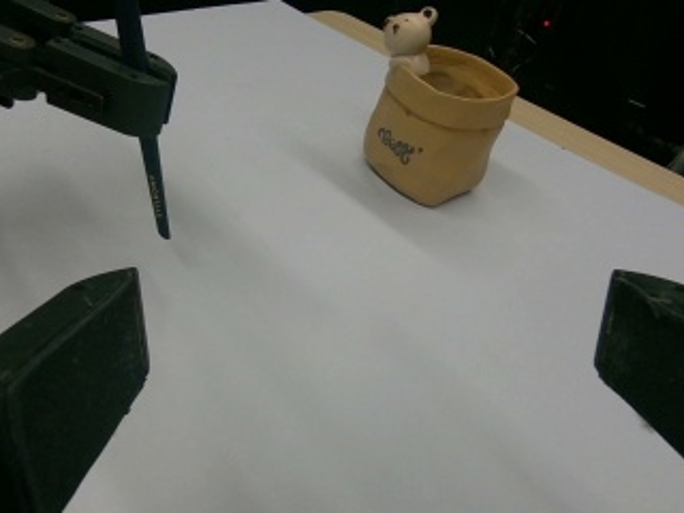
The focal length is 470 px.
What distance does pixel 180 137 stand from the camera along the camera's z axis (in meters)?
0.33

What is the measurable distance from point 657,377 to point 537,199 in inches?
10.70

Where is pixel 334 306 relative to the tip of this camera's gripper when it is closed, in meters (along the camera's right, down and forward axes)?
(-0.010, 0.019, 0.123)

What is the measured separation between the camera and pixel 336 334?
224mm

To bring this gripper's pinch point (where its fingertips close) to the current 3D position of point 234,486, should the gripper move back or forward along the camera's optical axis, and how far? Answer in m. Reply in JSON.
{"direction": "forward", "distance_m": 0.056}

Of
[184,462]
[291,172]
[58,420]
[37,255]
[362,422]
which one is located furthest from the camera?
[291,172]

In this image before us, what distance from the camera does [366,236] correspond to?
27.8 centimetres

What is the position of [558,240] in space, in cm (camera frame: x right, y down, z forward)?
(13.8, -1.0, 29.8)

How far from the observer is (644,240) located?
30.9 centimetres

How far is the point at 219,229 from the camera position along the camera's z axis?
26.6 cm

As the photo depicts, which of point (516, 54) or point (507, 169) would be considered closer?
point (507, 169)

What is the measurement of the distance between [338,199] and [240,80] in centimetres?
18.2

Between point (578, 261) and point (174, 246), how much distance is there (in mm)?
238

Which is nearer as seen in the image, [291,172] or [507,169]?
[291,172]

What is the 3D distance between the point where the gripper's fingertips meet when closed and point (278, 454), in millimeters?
102

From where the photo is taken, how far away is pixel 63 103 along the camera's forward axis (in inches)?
6.32

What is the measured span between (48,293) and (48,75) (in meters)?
0.11

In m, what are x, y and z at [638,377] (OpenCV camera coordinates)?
(0.051, 0.021, 0.081)

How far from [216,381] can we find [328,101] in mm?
276

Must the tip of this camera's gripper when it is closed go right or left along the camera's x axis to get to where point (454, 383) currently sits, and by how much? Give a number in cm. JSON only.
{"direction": "right", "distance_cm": 4.5}

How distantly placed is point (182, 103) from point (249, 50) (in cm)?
12.7

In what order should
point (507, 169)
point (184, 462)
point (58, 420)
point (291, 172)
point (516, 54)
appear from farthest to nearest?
point (516, 54) > point (507, 169) > point (291, 172) > point (184, 462) > point (58, 420)

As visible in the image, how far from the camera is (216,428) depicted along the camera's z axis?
0.18 m

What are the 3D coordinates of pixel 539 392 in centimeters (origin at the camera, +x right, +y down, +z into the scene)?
(9.1, 6.2, 21.5)

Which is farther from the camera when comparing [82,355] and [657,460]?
[657,460]

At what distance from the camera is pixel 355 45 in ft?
1.64

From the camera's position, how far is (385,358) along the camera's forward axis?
0.22 metres
